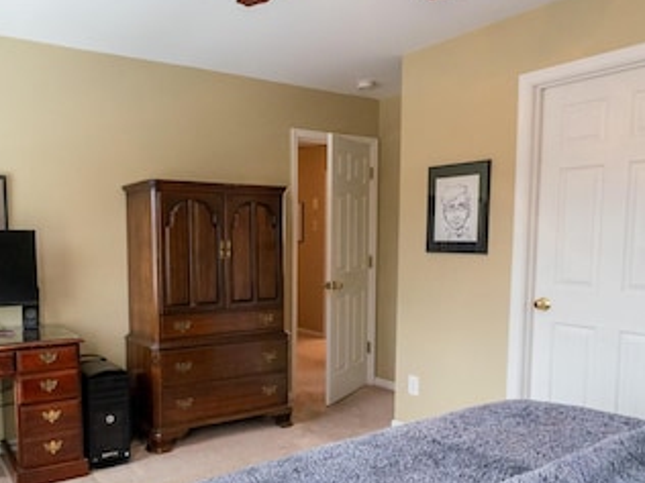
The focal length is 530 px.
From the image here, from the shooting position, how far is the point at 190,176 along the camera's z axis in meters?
3.68

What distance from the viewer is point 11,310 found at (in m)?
2.89

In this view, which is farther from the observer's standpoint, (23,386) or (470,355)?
(470,355)

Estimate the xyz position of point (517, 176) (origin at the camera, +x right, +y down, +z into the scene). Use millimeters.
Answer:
(989, -329, 3031)

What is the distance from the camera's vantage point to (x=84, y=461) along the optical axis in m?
2.67

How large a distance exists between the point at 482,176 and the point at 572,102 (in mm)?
535

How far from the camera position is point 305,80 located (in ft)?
13.5

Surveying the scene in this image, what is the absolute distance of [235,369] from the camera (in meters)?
3.39

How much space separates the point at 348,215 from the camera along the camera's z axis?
14.3ft

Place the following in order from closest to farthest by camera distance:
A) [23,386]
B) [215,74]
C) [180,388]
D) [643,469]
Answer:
[643,469] < [23,386] < [180,388] < [215,74]

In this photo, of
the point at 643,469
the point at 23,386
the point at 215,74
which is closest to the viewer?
the point at 643,469

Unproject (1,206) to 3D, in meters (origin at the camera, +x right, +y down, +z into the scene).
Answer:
(-1.86, -0.20, 2.86)

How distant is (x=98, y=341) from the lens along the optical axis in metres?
3.26

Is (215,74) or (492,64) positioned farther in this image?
(215,74)

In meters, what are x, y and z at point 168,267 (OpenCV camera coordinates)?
(-0.94, 0.16, 3.08)

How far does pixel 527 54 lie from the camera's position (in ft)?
9.91

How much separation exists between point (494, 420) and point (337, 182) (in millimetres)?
2815

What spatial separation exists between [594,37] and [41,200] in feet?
9.94

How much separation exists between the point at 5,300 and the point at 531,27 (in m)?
3.13

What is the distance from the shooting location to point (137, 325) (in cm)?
329

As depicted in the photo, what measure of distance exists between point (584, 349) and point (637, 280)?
0.42 m

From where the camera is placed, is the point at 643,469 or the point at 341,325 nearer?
the point at 643,469

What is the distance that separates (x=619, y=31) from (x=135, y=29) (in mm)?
2389
